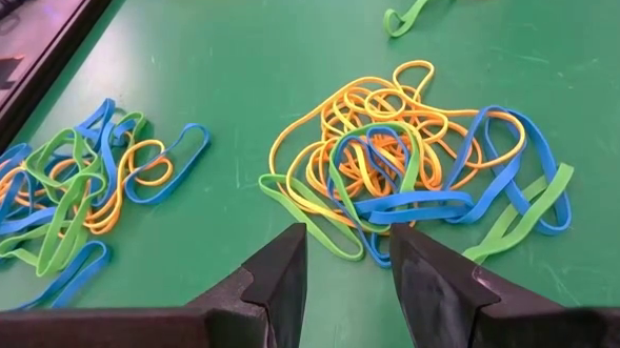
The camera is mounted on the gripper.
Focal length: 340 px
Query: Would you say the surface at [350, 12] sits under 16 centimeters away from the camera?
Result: no
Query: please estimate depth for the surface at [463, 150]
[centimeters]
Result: about 19 centimeters
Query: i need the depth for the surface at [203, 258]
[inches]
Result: about 8 inches
